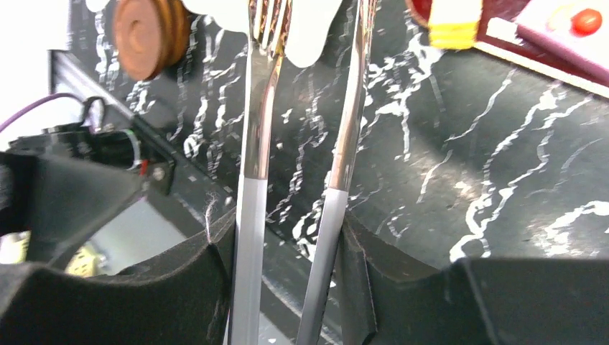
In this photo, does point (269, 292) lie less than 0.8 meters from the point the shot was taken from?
Yes.
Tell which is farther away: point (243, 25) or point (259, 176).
Point (243, 25).
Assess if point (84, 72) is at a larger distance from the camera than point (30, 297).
Yes.
